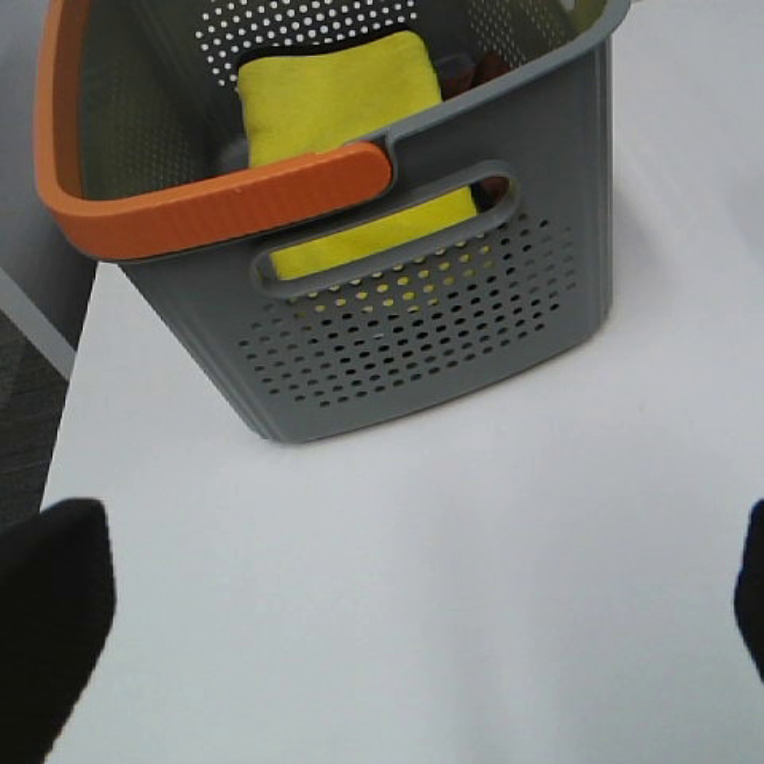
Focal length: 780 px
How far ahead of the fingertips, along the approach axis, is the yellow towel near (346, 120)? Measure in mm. 440mm
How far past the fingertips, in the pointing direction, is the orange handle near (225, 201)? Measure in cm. 18.8cm
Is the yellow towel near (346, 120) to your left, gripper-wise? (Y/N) Y
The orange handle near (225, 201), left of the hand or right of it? left
